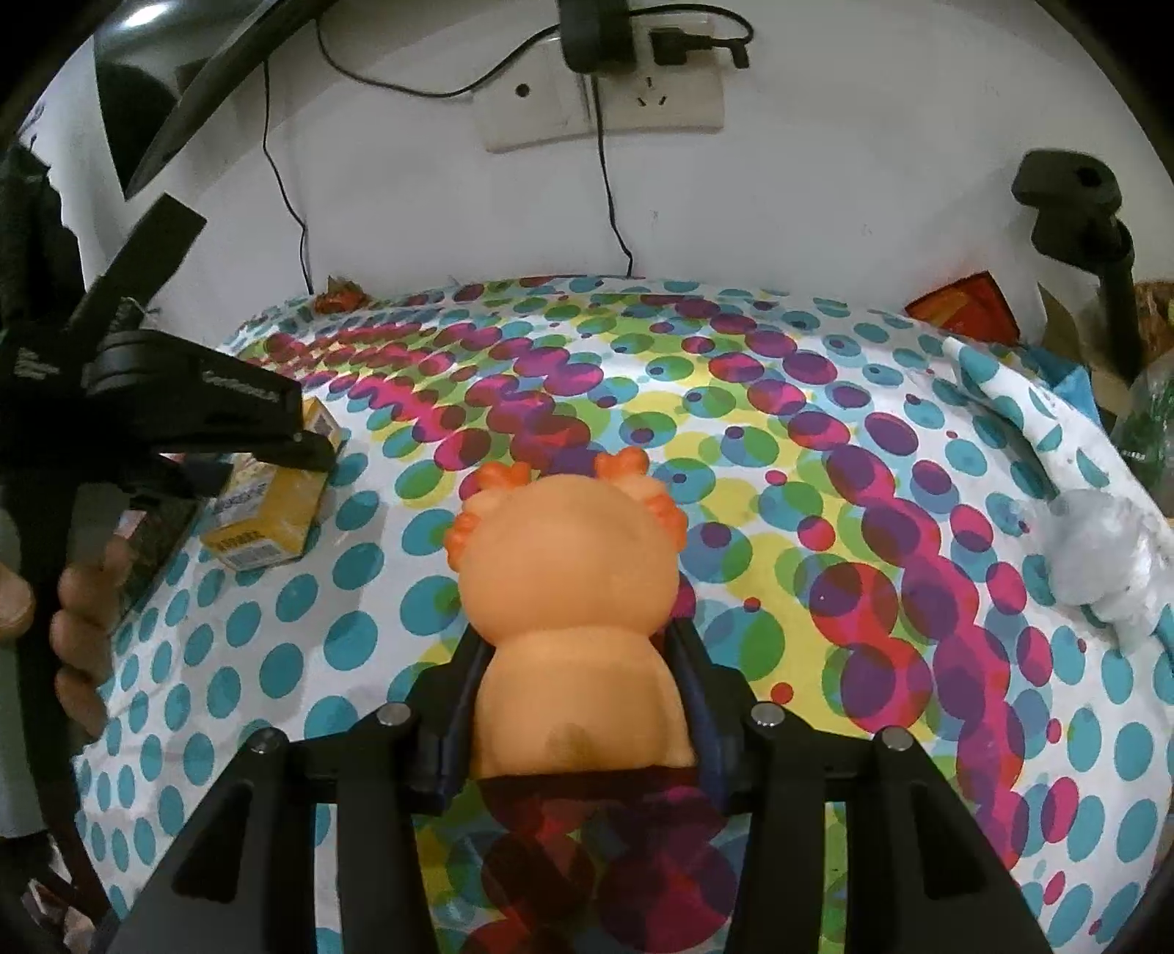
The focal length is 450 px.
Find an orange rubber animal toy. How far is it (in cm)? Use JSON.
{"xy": [564, 564], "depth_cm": 9.0}
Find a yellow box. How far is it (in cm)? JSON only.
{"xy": [258, 525], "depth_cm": 15.4}
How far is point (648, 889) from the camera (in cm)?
8.2
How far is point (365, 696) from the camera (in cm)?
13.1
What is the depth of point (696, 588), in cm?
13.8
